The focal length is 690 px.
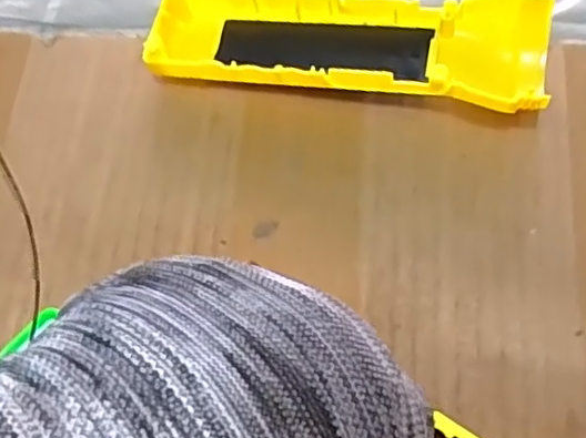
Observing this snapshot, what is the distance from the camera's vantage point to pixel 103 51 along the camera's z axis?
1.039 ft

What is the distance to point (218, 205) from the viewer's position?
0.907 ft

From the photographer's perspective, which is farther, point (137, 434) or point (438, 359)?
point (438, 359)

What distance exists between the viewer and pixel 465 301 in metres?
0.25

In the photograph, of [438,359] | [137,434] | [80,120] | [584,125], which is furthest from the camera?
[80,120]

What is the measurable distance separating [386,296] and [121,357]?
0.439 feet

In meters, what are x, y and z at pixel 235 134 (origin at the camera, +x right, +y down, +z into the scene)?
(-0.024, -0.035, 0.288)

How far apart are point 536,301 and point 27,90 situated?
23.1 cm

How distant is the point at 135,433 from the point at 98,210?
0.17m

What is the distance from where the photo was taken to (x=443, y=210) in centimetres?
26.6

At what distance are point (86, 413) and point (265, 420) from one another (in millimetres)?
33

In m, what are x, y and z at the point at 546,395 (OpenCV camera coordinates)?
(0.088, 0.061, 0.236)

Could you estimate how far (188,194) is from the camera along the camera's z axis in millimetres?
280

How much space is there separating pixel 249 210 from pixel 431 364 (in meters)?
0.09

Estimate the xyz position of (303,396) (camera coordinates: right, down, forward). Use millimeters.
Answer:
(2, 34, 132)

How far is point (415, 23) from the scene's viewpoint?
0.935 feet

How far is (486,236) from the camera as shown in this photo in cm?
25.9

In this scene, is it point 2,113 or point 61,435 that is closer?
point 61,435

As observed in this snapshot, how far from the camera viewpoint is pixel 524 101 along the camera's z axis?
0.25m

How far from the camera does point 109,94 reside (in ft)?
1.00

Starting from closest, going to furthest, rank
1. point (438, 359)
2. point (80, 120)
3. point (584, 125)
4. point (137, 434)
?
point (137, 434) < point (438, 359) < point (584, 125) < point (80, 120)

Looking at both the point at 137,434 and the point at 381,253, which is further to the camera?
the point at 381,253
